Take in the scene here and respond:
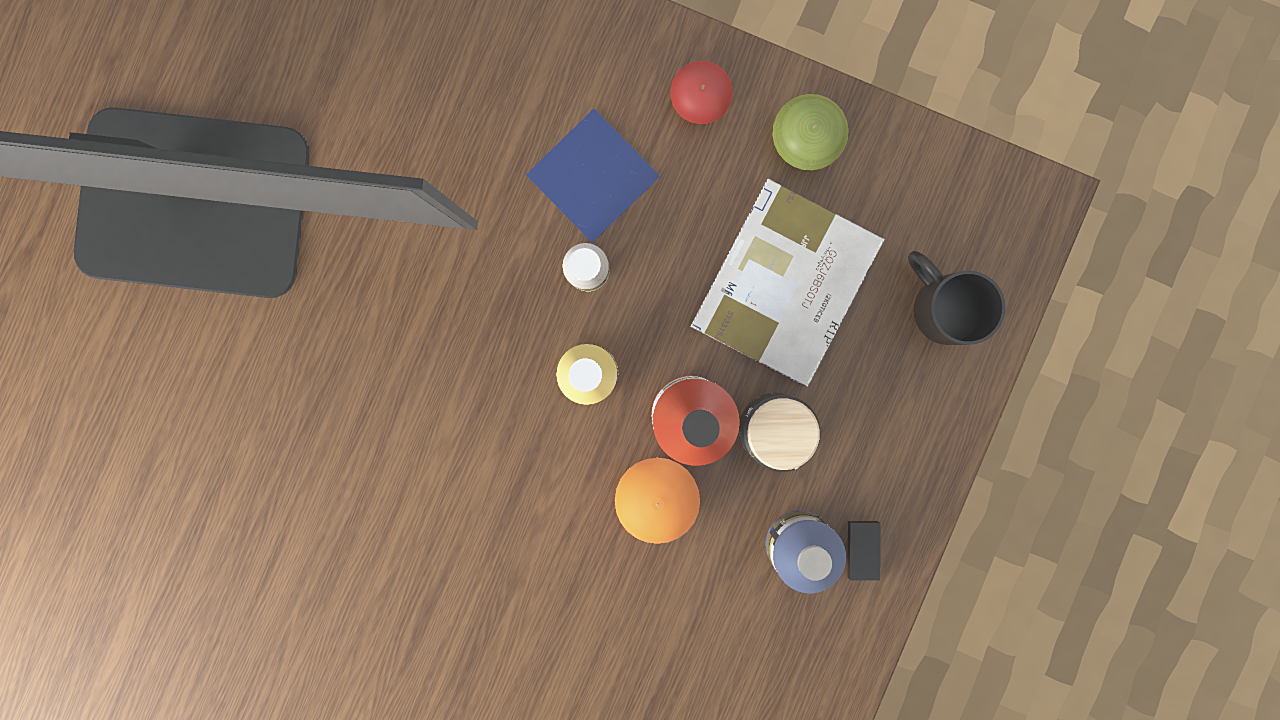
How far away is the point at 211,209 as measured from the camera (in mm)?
1597

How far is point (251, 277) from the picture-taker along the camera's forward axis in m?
1.60

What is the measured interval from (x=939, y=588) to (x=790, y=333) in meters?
0.88

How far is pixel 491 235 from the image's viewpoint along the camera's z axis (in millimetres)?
1607

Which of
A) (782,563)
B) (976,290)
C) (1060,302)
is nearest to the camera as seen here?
(782,563)

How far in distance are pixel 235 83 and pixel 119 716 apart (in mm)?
639

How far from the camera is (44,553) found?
160.9 cm

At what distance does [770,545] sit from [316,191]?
23.29 inches

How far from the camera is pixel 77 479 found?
1.61 m

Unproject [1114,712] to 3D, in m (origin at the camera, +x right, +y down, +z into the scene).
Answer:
(0.684, 0.508, 2.336)

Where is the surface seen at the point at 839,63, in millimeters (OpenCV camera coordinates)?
(287, -426, 2330)

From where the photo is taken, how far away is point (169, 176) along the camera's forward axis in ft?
3.99

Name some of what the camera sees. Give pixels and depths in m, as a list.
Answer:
- bottle [586,267]: 1.507 m
- box [787,282]: 1.580 m

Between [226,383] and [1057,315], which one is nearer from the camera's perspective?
[226,383]

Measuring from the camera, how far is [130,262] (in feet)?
5.24

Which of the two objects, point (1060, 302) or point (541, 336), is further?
point (1060, 302)

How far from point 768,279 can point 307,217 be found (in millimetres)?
460

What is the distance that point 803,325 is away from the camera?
1.58 m
